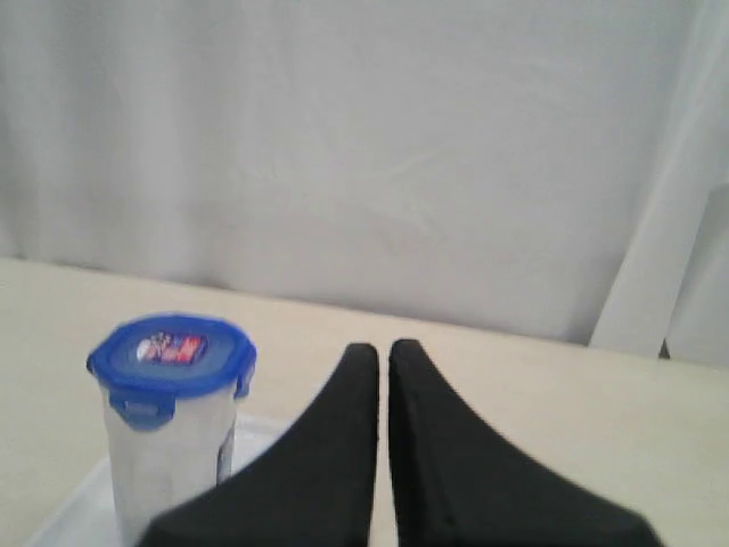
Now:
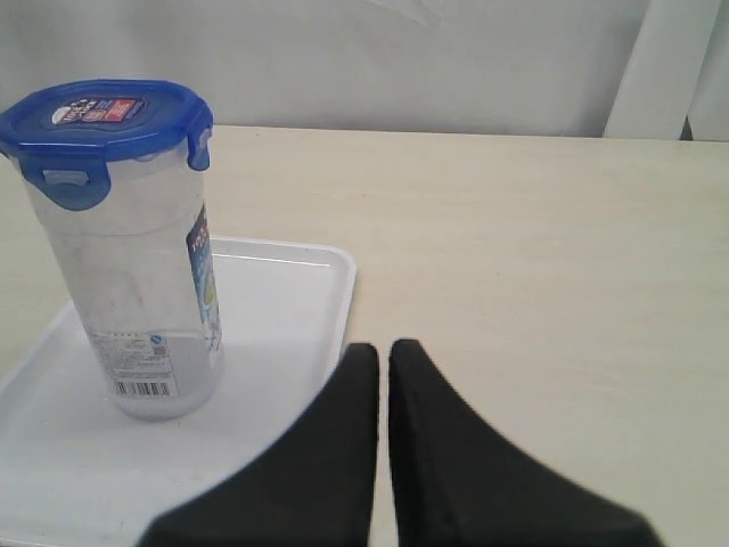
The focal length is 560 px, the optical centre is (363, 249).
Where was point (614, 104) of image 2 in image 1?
[599, 320]
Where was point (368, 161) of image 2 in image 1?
hidden
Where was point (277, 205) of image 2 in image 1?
[289, 383]
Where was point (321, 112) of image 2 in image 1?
[339, 291]
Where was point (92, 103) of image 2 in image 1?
[168, 338]
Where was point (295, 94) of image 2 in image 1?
[318, 274]
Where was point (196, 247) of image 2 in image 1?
[223, 455]
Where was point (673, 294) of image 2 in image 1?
hidden
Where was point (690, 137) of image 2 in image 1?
[668, 357]
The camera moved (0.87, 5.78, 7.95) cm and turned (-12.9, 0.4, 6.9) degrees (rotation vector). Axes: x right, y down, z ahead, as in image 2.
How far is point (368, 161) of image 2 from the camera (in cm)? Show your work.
Same point in image 1: hidden, so can't triangulate
Depth by eye ≈ 64.4 cm
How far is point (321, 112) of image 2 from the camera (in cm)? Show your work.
Same point in image 1: (339, 291)
Lens distortion: small
Without the rotation = (339, 291) rotated by (12.9, -0.4, -6.9) degrees = (332, 167)
Parallax in y = 167 - 112 = 55 px
Pixels from centre = 167 - 249 = -82 px
Depth = (focal length * move down - pixels from centre * move ahead) / parallax = (560 * 5.78 - (-82) * 7.95) / 55 = (3236.8 - (-651.9)) / 55 = 3888.7 / 55 = 70.7 cm
